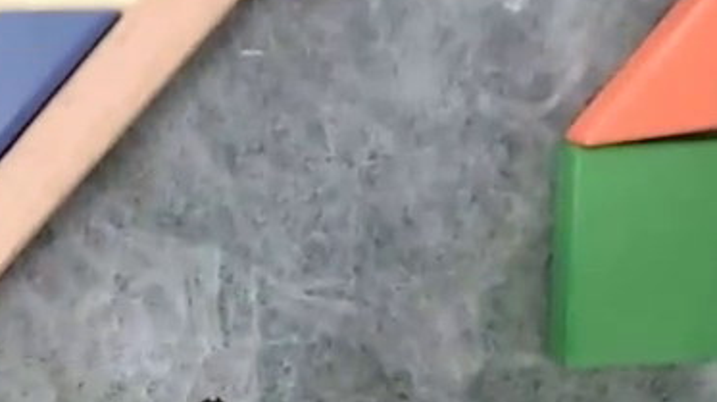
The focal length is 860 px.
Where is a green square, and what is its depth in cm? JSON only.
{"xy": [669, 227], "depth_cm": 13.3}
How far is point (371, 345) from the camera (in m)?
0.145
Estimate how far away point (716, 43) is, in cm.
12.6
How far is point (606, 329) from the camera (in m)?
0.137
